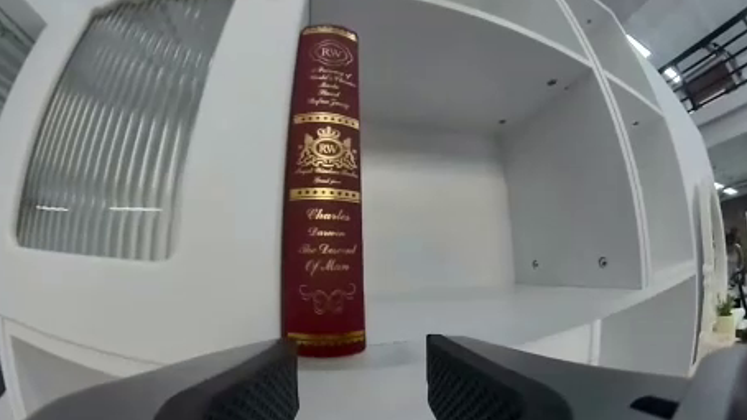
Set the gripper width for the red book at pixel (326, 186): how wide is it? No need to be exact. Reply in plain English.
2 in, roughly.
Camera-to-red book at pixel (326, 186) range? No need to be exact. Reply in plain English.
About 6 in from the camera.
